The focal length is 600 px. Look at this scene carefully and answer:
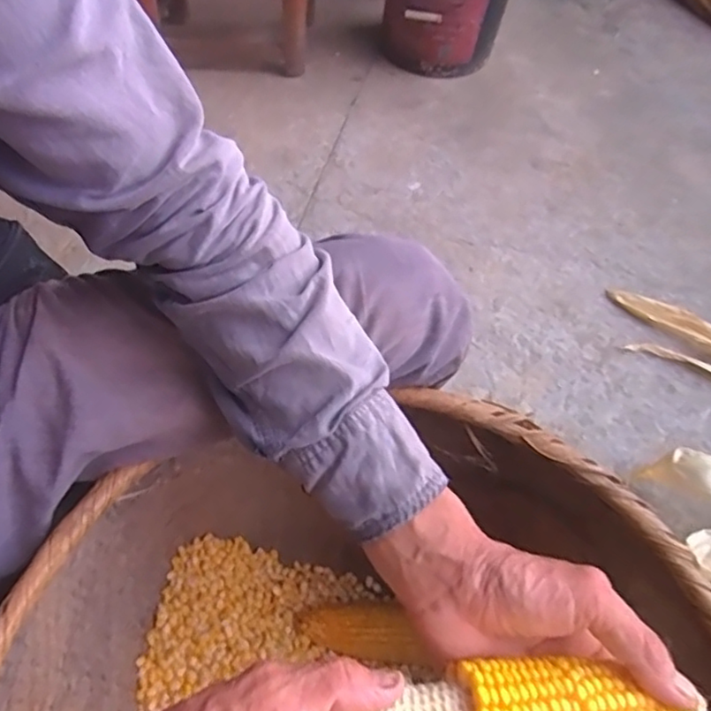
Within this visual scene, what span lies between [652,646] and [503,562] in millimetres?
75

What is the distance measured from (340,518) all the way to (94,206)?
21.3cm

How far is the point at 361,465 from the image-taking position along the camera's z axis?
1.091 ft

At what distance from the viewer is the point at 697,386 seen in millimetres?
982

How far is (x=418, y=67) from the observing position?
1.362m

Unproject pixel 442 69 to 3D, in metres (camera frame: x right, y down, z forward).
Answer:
(0.201, -0.667, 1.366)

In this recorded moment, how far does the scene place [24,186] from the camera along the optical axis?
28.5 cm

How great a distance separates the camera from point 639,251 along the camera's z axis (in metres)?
1.126

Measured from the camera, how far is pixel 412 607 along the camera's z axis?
1.096ft

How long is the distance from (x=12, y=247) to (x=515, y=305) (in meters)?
0.774

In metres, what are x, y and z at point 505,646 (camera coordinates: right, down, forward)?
(0.076, 0.149, 0.337)

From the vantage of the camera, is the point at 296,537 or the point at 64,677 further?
the point at 296,537

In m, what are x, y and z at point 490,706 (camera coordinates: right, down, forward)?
(0.060, 0.159, 0.300)

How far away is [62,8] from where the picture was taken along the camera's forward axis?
0.228 metres

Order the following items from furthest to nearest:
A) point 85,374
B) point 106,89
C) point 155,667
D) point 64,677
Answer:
point 155,667 → point 64,677 → point 85,374 → point 106,89

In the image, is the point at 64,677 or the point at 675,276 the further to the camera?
the point at 675,276

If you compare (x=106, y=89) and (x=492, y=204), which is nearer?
(x=106, y=89)

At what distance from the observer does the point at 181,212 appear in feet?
1.033

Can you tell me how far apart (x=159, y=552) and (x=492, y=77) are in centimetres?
124.5

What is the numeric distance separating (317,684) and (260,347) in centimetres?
16.5

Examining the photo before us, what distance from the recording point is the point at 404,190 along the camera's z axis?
1.156 m

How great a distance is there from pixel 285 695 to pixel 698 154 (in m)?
1.327

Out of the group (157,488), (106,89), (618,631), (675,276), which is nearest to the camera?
(106,89)
